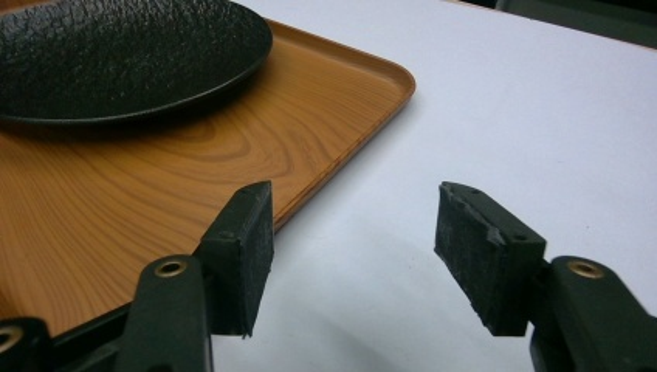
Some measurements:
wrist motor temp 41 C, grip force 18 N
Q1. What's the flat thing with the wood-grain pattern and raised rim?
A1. a tray

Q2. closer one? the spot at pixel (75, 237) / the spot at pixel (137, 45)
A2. the spot at pixel (75, 237)

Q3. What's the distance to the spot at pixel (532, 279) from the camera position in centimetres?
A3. 7.0 centimetres

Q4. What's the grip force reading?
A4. Grip force reads 18 N.

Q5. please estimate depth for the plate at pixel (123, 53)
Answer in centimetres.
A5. 25.9 centimetres

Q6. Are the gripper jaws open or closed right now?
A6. The jaws are open with a gap between them.

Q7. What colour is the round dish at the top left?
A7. black

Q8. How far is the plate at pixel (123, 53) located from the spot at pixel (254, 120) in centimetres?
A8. 13.2 centimetres

